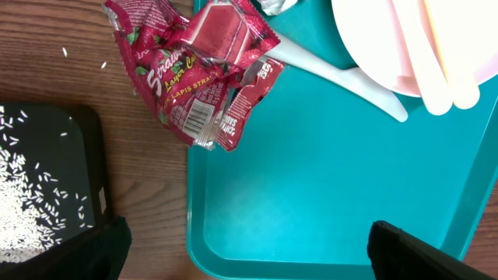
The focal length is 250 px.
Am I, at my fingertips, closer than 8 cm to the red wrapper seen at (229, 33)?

No.

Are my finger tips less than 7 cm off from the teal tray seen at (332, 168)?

No.

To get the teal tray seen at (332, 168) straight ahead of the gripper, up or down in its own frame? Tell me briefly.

It's down.

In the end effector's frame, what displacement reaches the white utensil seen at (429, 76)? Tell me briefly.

About 14.4 cm right, 3.0 cm up and 13.1 cm forward.

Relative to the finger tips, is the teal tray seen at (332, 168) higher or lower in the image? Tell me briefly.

The teal tray seen at (332, 168) is higher in the image.

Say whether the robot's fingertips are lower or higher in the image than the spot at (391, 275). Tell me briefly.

The robot's fingertips are higher in the image.

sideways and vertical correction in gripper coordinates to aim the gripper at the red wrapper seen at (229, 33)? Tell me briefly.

You'd move 1.4 cm left and 6.1 cm up.

